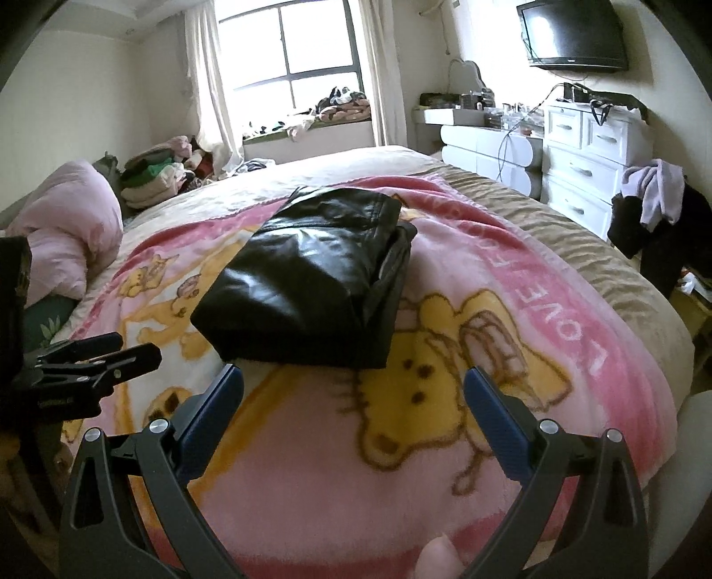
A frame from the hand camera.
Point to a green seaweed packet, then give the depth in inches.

I don't see a green seaweed packet.

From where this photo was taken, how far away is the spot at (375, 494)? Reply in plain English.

The z-distance from the camera to the spot at (375, 494) is 6 in.

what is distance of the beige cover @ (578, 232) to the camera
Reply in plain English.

The beige cover @ (578, 232) appears at a camera distance of 16 in.

